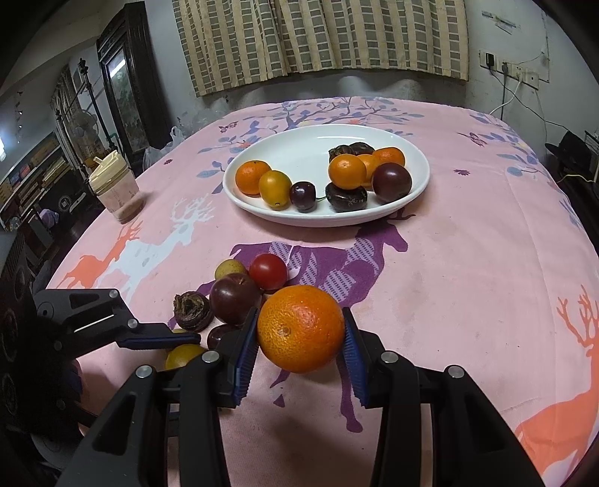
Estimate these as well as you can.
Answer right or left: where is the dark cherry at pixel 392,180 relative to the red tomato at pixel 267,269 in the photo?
right
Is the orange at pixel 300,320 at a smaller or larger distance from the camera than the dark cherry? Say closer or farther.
closer
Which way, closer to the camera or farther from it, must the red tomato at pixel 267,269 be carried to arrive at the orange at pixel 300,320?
closer
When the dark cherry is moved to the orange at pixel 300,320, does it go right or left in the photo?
left
